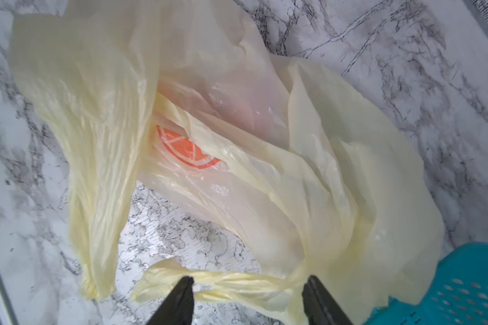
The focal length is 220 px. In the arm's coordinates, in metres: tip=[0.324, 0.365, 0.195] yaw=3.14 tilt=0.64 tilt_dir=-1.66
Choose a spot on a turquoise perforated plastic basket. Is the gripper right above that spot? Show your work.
Turquoise perforated plastic basket: at (482, 320)
Going straight down, the gripper lands at: (240, 238)
Error right in the picture ≈ 0.236 m
Error up in the picture ≈ -0.066 m
Picture right, in the arm's axes = (cos(yaw), sin(yaw)) = (cos(3.14), sin(3.14)) = (-1.000, 0.002)
Picture up, in the arm's axes = (-sin(yaw), cos(yaw)) = (-0.002, -1.000)
Move = error right · picture right + error up · picture up = 0.236 · (-1.000, 0.002) + (-0.066) · (-0.002, -1.000) = (-0.236, 0.066) m
Goal = tip + move = (0.324, 0.365) + (-0.236, 0.066) = (0.088, 0.431) m
Length of the move = √((-0.236)² + 0.066²) = 0.245 m
Lined up (within 0.02 m)? 0.245 ≥ 0.02, so no
